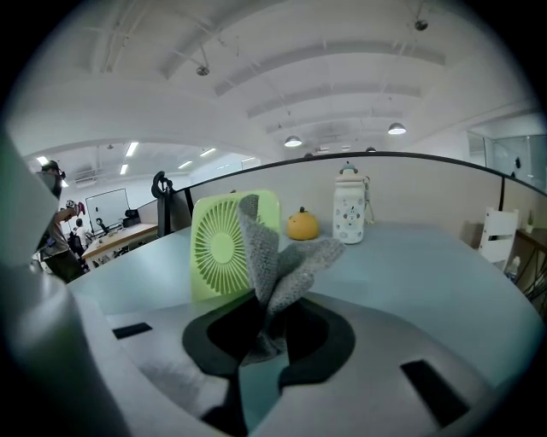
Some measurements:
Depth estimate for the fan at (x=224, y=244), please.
roughly 13.9 centimeters
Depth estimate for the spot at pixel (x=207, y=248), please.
roughly 14.9 centimeters
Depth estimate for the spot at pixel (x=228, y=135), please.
roughly 302.3 centimeters
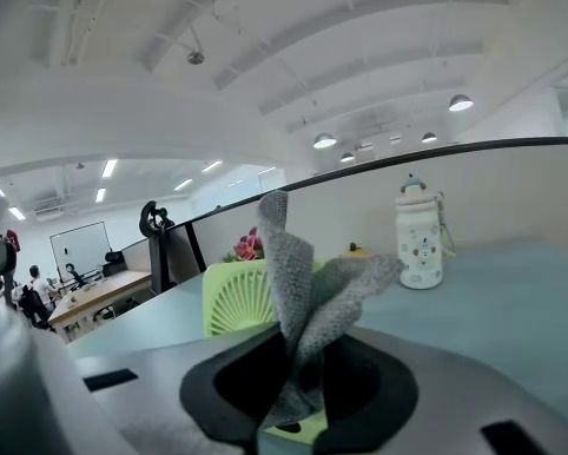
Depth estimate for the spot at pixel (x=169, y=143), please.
roughly 227.1 centimeters
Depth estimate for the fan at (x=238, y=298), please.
roughly 14.2 centimeters
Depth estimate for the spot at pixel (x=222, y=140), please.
roughly 311.8 centimeters
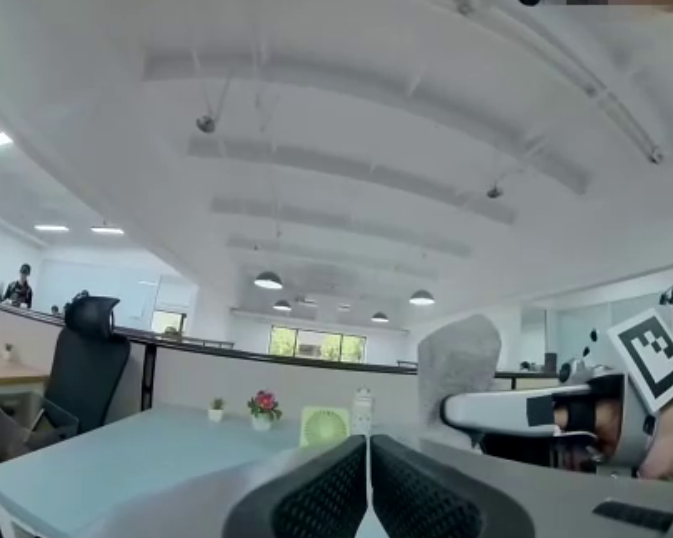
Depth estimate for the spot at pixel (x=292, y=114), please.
roughly 295.6 centimeters
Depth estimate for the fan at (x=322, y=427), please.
roughly 57.5 centimeters
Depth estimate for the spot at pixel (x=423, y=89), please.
roughly 232.2 centimeters
